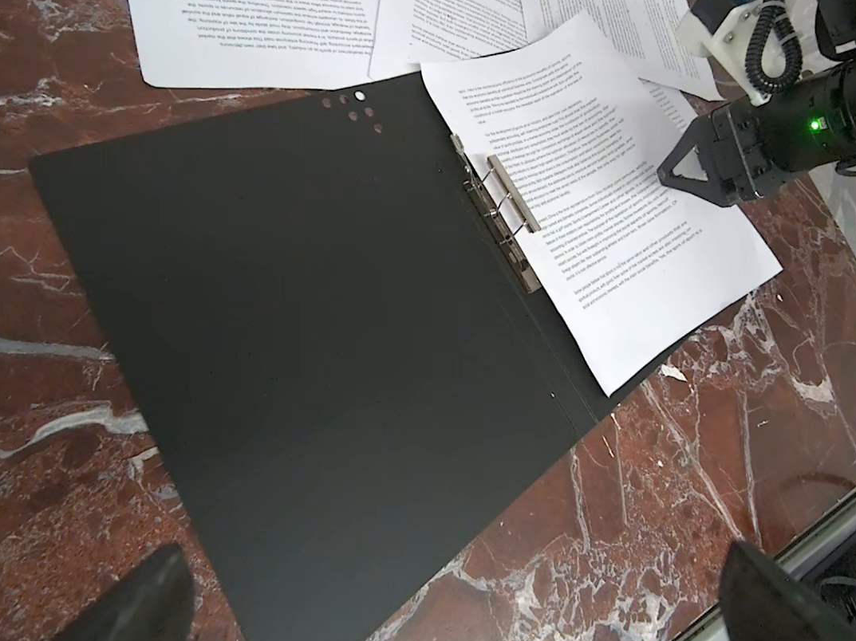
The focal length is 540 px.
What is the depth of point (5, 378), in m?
0.263
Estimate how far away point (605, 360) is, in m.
0.433
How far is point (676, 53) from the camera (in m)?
0.681
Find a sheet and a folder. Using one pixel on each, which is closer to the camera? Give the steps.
Sheet: at (641, 257), depth ~ 50.2 cm
Folder: at (364, 387), depth ~ 33.8 cm
Compare the depths: 33.8 < 50.2
Closer: folder
